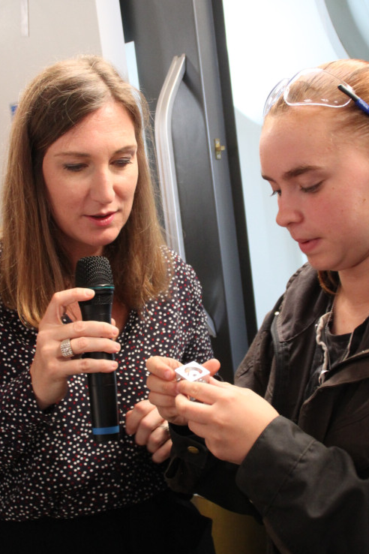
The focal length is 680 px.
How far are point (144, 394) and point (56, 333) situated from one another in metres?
0.31

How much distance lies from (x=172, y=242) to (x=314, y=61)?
0.80m

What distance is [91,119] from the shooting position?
1195 millimetres

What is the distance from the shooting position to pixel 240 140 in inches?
76.7

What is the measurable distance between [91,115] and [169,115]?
344 millimetres

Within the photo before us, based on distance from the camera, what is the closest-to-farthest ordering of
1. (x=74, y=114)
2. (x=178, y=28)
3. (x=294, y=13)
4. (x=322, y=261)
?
(x=322, y=261), (x=74, y=114), (x=178, y=28), (x=294, y=13)

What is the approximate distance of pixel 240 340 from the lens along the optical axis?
170 cm

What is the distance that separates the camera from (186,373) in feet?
3.36

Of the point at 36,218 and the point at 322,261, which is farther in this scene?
the point at 36,218

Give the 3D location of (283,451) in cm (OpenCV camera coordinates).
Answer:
(13, 23, 89)

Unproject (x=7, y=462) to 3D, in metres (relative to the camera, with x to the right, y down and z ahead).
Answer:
(-0.29, 0.30, 1.12)

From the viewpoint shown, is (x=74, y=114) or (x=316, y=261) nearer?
(x=316, y=261)

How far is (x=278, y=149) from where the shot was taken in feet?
3.26

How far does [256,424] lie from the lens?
0.92 metres

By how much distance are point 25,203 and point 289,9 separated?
1.15 meters

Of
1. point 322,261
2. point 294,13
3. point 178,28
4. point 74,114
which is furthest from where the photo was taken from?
point 294,13

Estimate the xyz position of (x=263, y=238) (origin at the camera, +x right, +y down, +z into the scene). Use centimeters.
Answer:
(23, -11, 195)

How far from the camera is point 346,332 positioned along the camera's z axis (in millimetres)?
1079

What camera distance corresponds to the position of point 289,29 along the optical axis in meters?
1.97

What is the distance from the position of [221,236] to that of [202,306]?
0.26 m

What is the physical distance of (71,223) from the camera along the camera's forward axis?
123 cm

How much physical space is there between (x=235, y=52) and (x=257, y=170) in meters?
0.35

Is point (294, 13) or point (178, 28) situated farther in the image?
point (294, 13)
